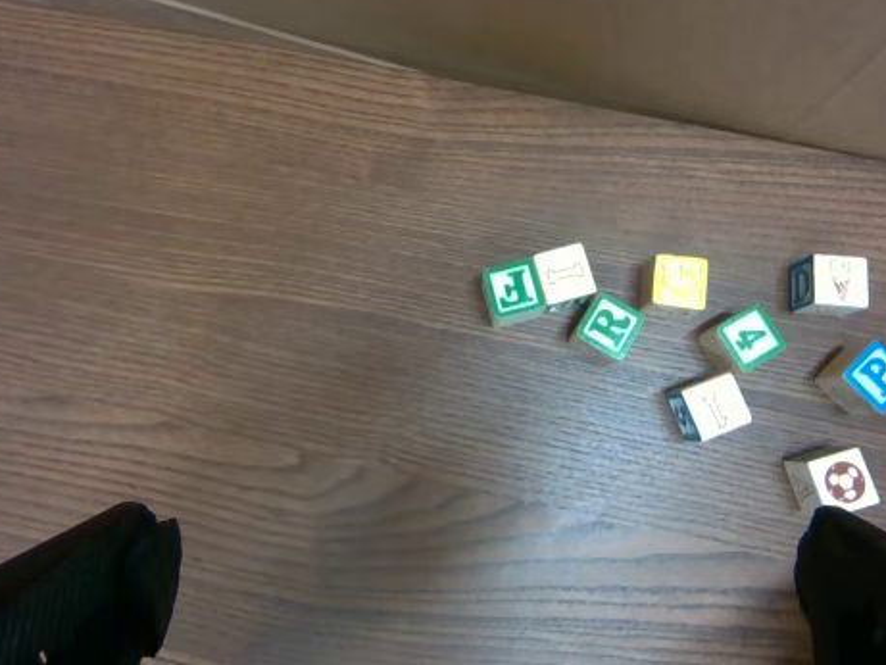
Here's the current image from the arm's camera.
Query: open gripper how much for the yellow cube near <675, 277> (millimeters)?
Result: That'd be about 35 millimeters.
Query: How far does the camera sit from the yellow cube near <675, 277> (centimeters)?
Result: 35.6 centimeters, roughly.
